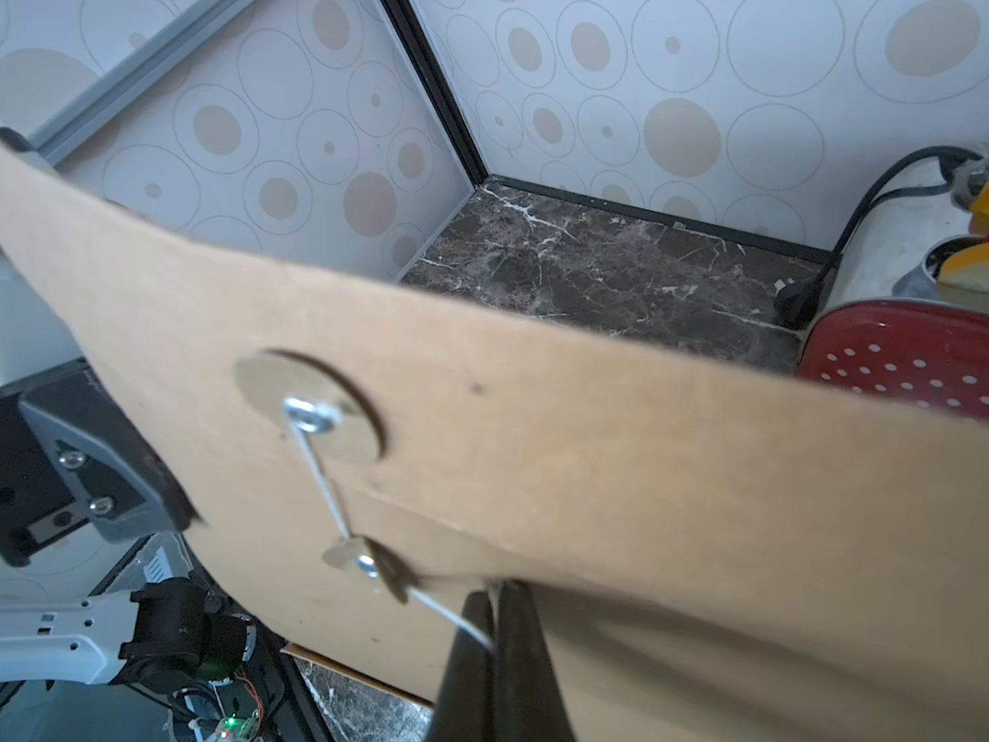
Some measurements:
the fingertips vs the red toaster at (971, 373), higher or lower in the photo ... lower
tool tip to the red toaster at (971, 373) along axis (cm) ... 18
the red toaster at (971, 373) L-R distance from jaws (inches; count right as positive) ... 11
